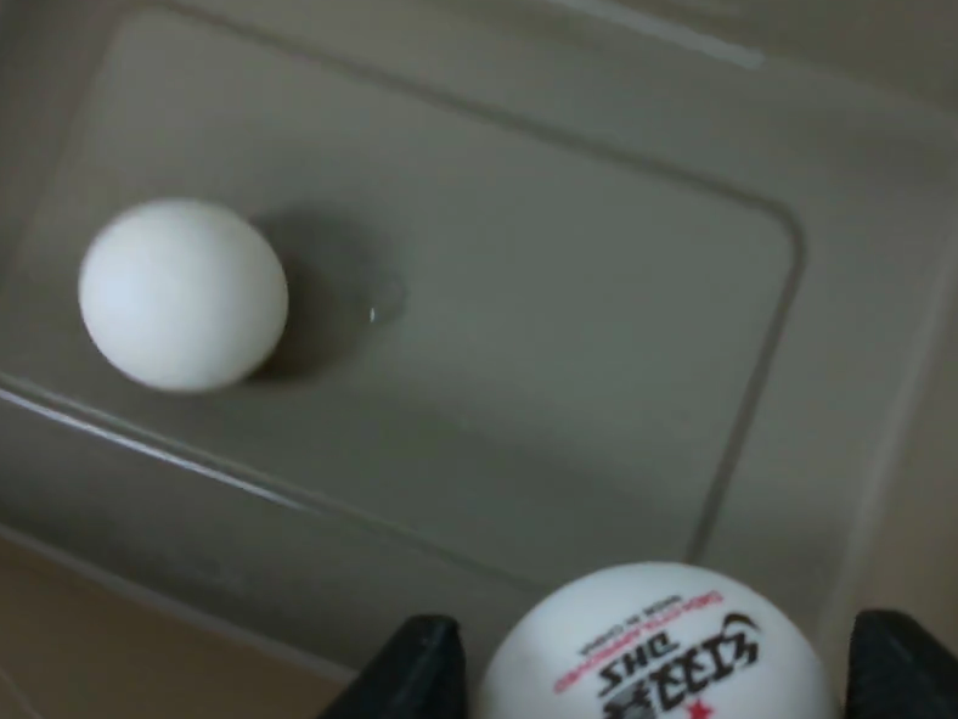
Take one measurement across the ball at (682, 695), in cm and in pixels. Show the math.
Physical size ≈ 3.6 cm
Opposite edges: (477, 695), (834, 695)
Size in the image = 834 − 477 = 357 px
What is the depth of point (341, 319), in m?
0.25
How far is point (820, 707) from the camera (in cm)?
10.8
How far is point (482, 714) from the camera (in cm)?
10.9
